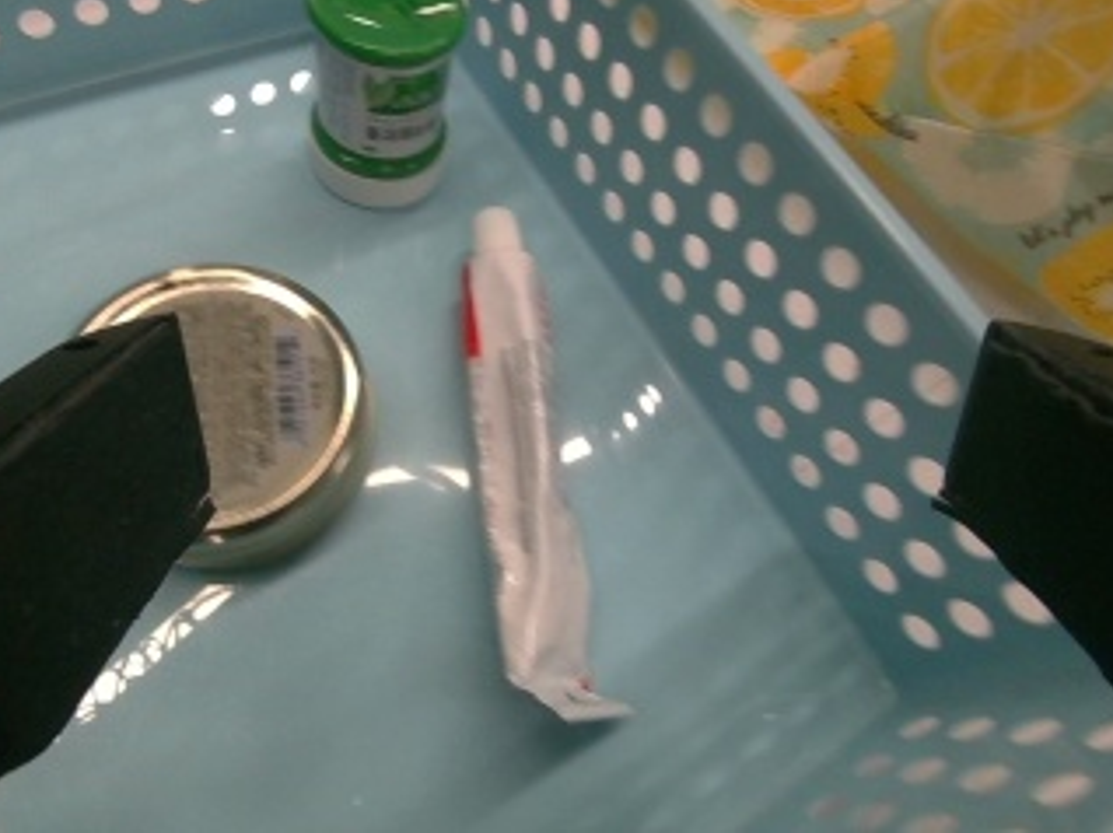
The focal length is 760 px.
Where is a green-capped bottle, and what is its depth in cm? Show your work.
Location: (383, 89)
Endpoints: (313, 99), (442, 99)
Span in pixels = 442 − 313 = 129 px
Real span ≈ 3.5 cm
Distance = focal length × real span ÷ span in pixels = 760 × 3.5 ÷ 129 = 20.6 cm
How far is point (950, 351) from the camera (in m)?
0.142
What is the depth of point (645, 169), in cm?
19.6
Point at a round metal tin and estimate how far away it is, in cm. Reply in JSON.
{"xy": [260, 404], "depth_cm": 16.9}
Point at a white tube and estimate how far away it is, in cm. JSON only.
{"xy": [526, 502], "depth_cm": 17.3}
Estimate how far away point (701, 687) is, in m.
0.182
